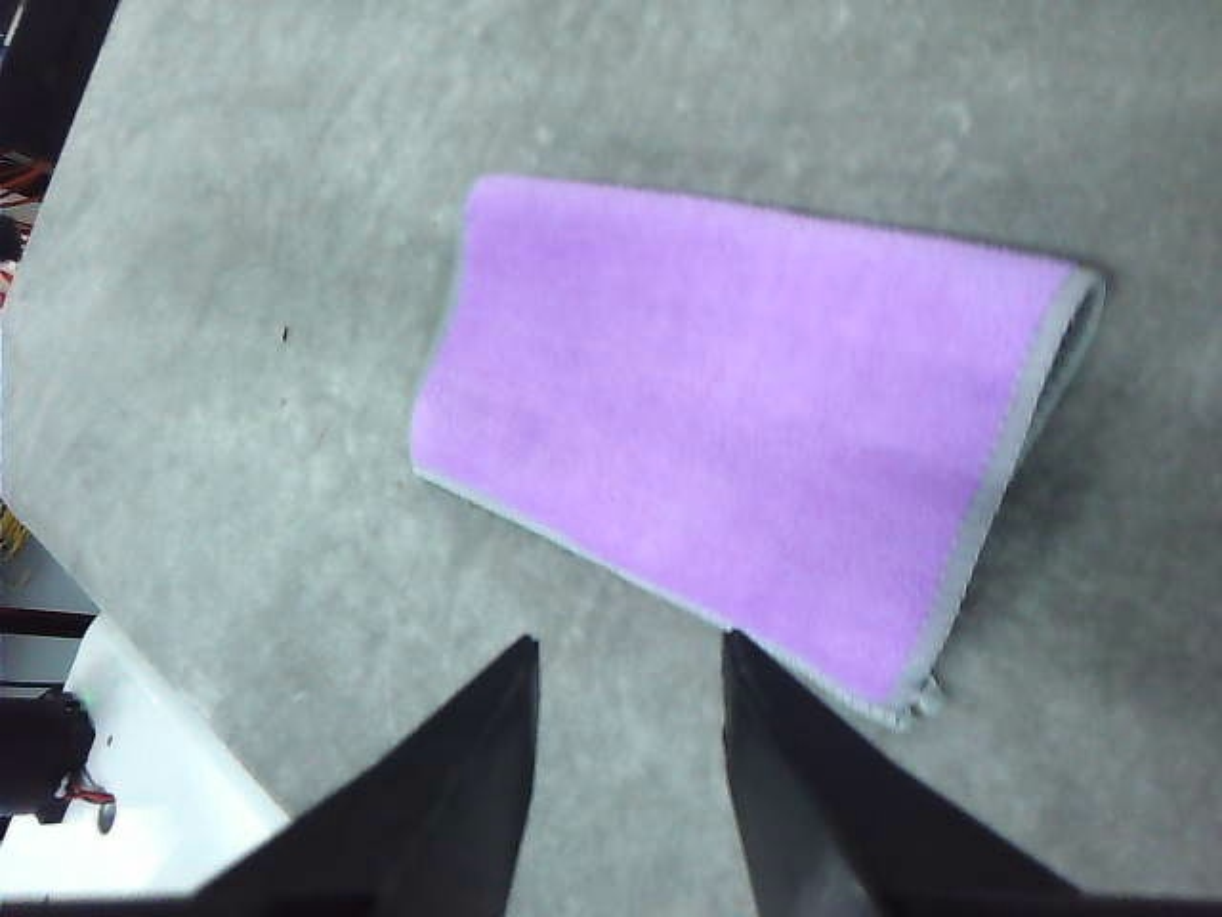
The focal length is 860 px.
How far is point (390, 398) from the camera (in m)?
0.382
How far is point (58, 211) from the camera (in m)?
0.712
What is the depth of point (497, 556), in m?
0.320
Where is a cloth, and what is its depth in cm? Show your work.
Pixel: (766, 411)
Edge pixels: (633, 580), (803, 216)
Span in pixels = √((803 − 633)² + (580 − 216)²) = 402 px
Real span ≈ 12.3 cm
Depth = focal length × real span ÷ span in pixels = 860 × 12.3 ÷ 402 = 26.3 cm
